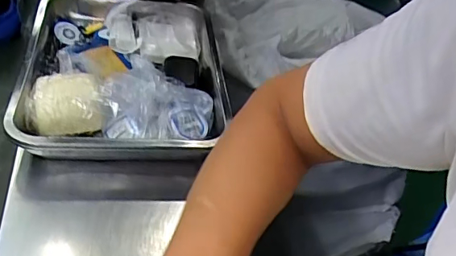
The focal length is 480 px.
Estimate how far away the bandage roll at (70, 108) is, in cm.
57.4
